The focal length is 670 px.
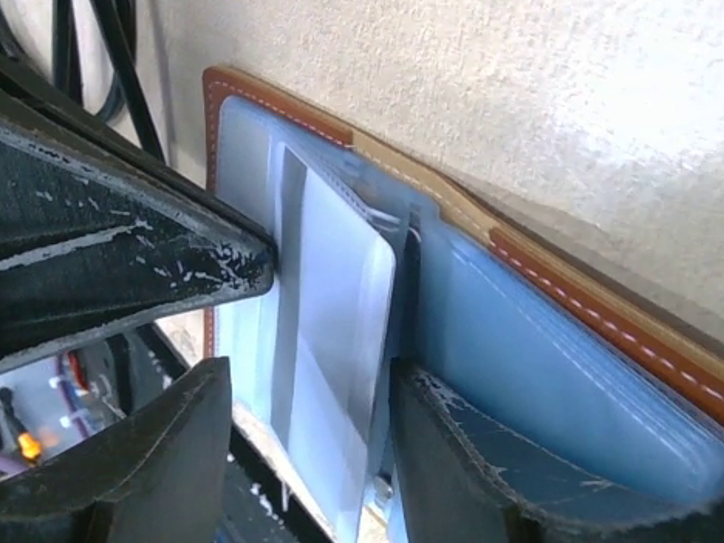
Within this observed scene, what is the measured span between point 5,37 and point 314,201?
26.3cm

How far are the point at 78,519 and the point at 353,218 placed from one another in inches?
3.63

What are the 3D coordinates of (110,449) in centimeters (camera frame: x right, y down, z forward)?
(-3.3, 2.3, 8.7)

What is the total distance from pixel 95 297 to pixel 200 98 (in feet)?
0.23

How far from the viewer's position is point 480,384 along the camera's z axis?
126 mm

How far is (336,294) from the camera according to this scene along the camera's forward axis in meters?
0.15

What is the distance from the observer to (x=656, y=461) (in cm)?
9.8

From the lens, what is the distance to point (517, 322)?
11.5 centimetres

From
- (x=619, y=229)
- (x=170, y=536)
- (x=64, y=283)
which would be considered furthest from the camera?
(x=64, y=283)

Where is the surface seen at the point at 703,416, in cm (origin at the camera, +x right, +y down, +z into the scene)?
(4.7, 2.0, 9.6)

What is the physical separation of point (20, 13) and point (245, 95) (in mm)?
204

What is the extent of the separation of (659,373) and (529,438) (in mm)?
26

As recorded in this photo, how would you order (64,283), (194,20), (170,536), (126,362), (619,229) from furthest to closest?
(126,362)
(194,20)
(64,283)
(619,229)
(170,536)

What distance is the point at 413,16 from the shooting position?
11.9 cm

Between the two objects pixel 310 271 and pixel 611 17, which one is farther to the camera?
pixel 310 271

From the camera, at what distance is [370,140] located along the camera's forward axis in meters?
0.14

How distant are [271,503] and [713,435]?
0.600 ft

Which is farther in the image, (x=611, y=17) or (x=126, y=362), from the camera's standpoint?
(x=126, y=362)

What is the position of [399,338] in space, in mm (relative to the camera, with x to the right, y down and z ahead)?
(8, 14, 142)

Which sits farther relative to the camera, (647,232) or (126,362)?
(126,362)

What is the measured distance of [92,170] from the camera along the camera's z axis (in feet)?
0.44

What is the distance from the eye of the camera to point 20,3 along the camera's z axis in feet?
0.97

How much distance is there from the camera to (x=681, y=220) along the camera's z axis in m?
0.10
